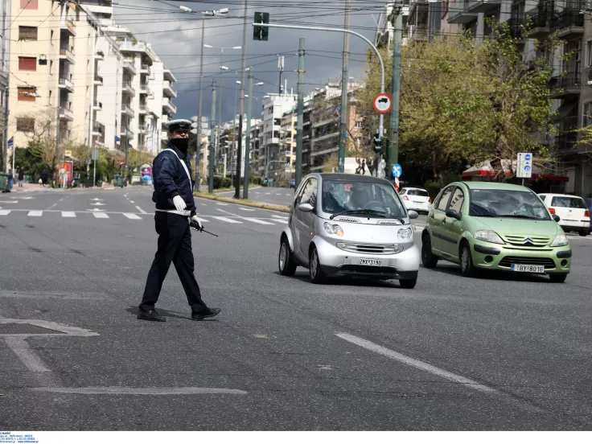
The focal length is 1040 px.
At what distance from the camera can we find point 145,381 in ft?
22.0

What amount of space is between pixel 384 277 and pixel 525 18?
49522 millimetres

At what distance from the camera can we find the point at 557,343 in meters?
9.42

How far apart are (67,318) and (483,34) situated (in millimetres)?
63306

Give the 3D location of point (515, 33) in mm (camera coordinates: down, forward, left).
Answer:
(-11497, 63125, -13360)

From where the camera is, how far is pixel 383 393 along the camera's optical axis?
21.5 ft

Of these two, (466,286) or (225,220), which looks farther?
(225,220)

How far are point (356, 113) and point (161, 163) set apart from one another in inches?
2678

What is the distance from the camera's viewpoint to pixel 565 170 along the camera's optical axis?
189ft

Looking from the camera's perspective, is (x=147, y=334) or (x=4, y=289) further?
(x=4, y=289)

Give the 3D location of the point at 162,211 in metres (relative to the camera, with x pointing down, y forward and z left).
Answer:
(-0.10, 9.91, 1.28)

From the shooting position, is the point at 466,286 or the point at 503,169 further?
the point at 503,169

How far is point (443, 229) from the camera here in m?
18.6

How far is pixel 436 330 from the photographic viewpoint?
10.0 meters

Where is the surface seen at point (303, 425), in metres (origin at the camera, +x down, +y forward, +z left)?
(1.08, 5.47, -0.04)

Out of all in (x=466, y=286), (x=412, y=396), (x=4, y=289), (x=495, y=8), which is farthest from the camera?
(x=495, y=8)

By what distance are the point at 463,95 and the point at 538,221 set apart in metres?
36.5

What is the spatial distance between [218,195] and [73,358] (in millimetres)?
72023

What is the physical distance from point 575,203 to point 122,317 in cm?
3179

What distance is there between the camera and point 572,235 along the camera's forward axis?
3959 centimetres

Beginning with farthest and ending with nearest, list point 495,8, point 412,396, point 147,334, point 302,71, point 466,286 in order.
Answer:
1. point 495,8
2. point 302,71
3. point 466,286
4. point 147,334
5. point 412,396

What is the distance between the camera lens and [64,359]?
7.50m

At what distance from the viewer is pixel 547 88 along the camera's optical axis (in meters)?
56.9
